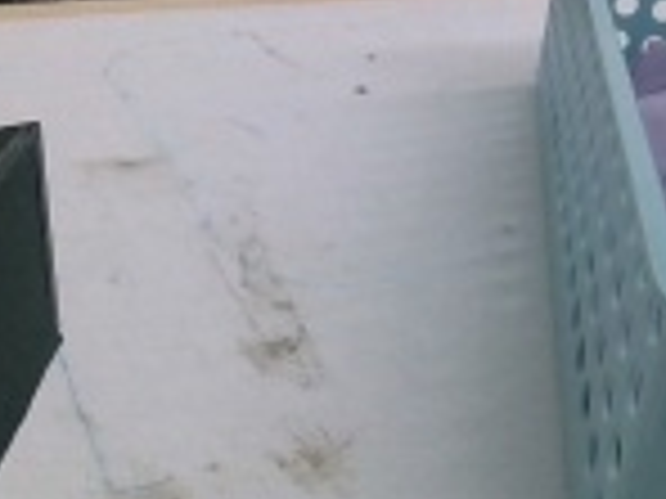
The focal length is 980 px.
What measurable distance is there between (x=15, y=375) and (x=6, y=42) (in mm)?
324

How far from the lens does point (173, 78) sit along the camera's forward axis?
37.4cm

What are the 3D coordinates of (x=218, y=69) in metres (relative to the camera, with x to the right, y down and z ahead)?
(-0.046, -0.072, 0.386)

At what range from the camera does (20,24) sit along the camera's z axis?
0.40 metres

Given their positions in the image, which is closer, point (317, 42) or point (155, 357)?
point (155, 357)

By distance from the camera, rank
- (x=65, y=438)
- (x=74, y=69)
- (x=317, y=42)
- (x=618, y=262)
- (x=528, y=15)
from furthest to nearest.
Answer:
1. (x=528, y=15)
2. (x=317, y=42)
3. (x=74, y=69)
4. (x=65, y=438)
5. (x=618, y=262)

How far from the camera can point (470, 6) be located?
0.48 metres

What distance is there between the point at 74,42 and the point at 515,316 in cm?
22.1

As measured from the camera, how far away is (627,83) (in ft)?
0.68

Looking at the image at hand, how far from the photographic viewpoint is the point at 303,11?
1.467 ft

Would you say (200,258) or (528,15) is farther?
(528,15)

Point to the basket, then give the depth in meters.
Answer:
[659, 379], 0.154 meters

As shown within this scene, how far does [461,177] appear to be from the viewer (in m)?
0.34

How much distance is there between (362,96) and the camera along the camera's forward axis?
0.38 meters

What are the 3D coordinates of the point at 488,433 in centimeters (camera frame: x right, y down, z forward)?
(3.7, 4.3, 23.7)

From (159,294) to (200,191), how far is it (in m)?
0.06

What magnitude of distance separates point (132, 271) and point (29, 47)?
6.20 inches

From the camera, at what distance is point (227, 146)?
33.7 centimetres
